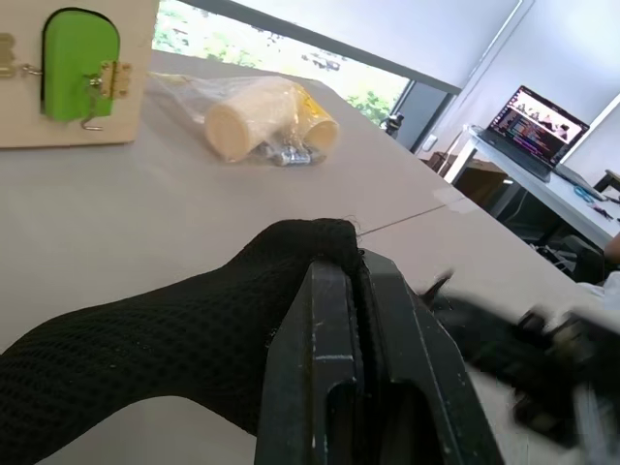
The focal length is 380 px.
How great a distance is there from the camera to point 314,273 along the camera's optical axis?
0.08 meters

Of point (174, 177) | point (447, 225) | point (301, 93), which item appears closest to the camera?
point (174, 177)

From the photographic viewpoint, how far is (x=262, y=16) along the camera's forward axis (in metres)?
0.75

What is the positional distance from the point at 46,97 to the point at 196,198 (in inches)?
4.66

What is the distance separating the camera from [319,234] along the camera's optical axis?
0.10 m

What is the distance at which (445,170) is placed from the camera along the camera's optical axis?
1.46 m

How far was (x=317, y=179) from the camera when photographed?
43.2 centimetres

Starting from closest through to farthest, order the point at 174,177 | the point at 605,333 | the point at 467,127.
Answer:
the point at 605,333 → the point at 174,177 → the point at 467,127

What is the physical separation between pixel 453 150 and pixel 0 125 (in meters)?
1.42

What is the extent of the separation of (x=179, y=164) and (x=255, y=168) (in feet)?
0.26

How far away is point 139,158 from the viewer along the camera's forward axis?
0.32 metres

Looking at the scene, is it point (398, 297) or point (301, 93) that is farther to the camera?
point (301, 93)

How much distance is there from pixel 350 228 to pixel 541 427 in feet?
0.46

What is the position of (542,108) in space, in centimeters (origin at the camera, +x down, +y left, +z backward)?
(-43.0, -78.9, -128.1)

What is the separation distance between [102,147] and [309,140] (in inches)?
8.40

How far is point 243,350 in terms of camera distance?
89mm

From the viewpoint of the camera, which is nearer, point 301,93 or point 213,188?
point 213,188

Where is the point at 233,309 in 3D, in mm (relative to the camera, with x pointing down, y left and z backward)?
(18, 18, -93)

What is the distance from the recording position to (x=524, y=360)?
164mm

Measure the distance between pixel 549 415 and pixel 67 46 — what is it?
322 mm

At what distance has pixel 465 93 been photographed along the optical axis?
4.388 ft

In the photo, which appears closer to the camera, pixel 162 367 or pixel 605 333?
pixel 162 367

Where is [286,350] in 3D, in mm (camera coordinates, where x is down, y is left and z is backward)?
(19, 4, -63)
